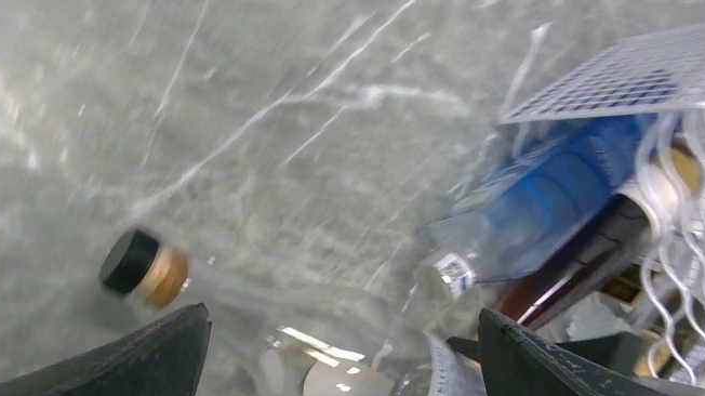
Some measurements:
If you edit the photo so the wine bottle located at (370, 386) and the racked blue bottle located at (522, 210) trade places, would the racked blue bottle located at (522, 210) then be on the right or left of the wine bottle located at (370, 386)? left
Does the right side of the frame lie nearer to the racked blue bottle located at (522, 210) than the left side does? yes
